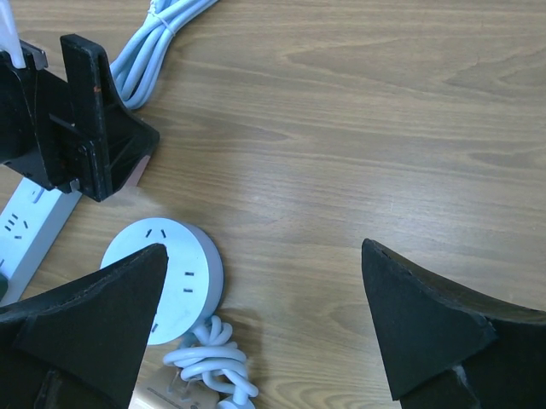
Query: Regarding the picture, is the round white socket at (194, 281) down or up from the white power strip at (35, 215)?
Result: Down
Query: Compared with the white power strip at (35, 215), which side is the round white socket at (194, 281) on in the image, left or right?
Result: Right
